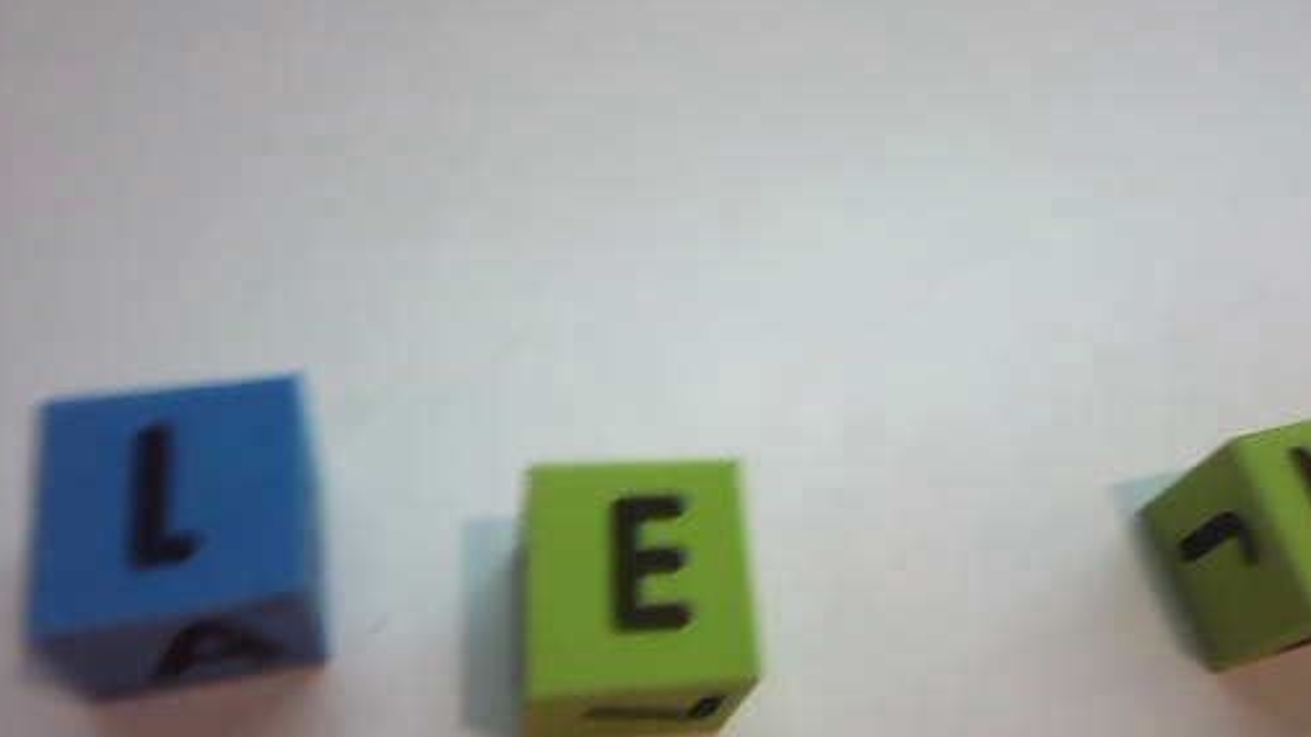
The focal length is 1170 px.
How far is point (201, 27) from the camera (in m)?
0.365
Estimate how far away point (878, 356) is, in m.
0.363
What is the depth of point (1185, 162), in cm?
43.4
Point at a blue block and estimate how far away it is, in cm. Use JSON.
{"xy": [175, 494], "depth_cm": 24.5}
